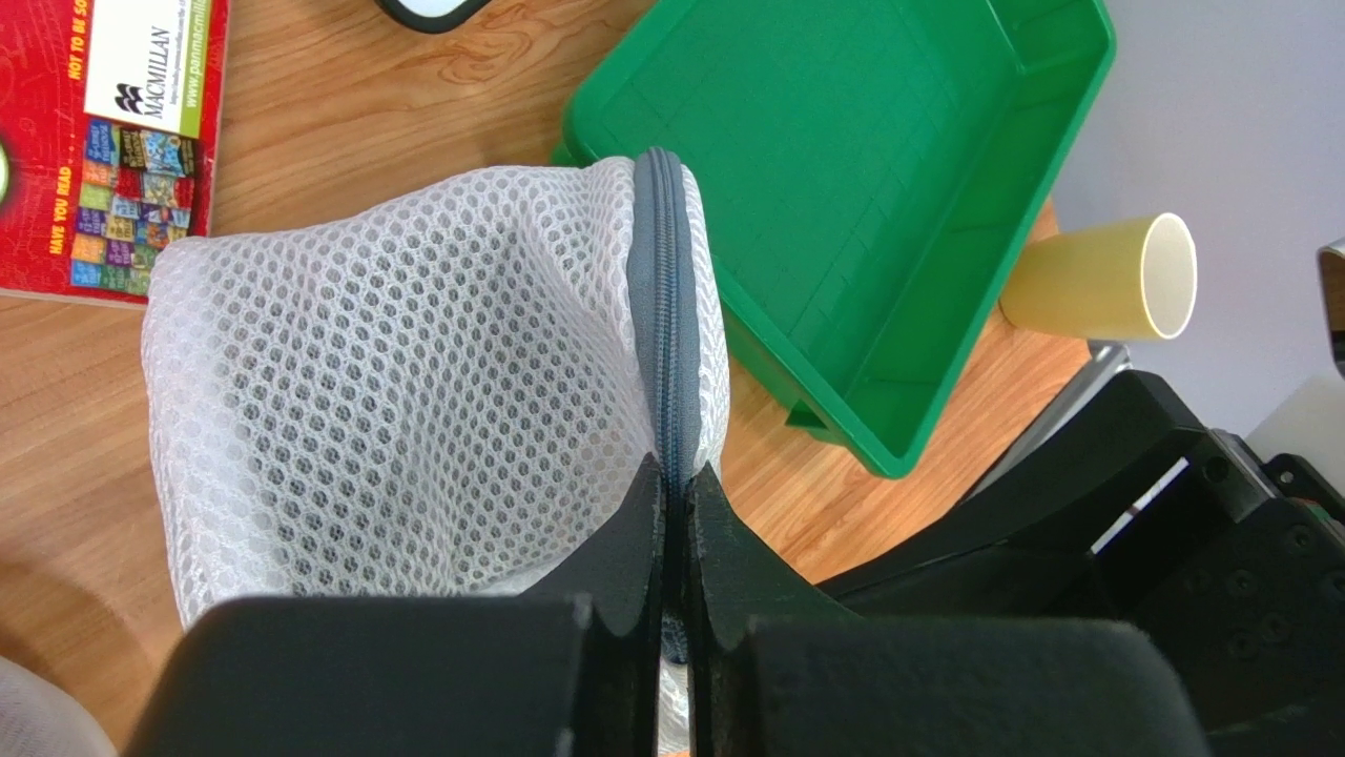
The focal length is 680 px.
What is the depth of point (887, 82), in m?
0.427
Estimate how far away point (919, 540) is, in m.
0.181
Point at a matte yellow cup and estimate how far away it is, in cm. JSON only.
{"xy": [1099, 285], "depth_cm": 43.6}
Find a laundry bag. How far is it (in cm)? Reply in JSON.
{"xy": [432, 359], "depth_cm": 16.3}
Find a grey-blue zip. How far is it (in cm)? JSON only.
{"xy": [660, 269], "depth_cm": 14.3}
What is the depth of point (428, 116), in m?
0.277
